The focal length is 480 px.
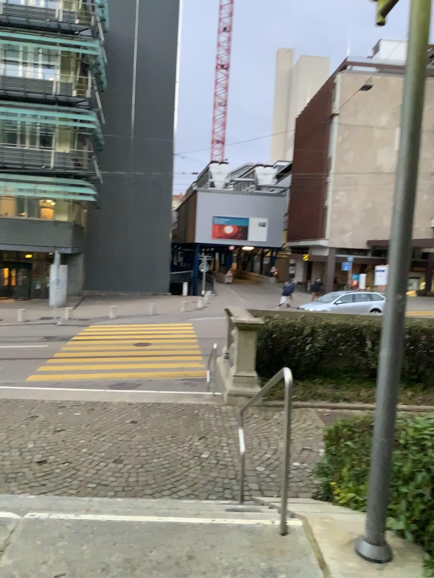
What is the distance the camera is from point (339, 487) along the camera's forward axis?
3.86m

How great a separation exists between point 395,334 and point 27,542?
90.0 inches

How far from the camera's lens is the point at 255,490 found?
4.72m

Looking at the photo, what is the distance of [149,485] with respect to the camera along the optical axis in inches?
171

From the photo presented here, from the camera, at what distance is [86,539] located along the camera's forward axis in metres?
2.66

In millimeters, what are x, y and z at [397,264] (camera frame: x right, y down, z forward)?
(965, -98, 2555)

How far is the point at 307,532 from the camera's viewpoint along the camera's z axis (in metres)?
2.87

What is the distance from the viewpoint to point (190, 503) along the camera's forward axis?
321 centimetres

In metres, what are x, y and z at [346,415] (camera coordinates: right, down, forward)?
(1.22, 1.25, 4.51)

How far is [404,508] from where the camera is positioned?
3.01 meters

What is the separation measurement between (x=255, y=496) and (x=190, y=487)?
650 millimetres

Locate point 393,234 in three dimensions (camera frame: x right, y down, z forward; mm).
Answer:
(941, -254, 2555)

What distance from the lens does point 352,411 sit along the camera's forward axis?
4496 mm

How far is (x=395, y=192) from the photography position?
8.38ft
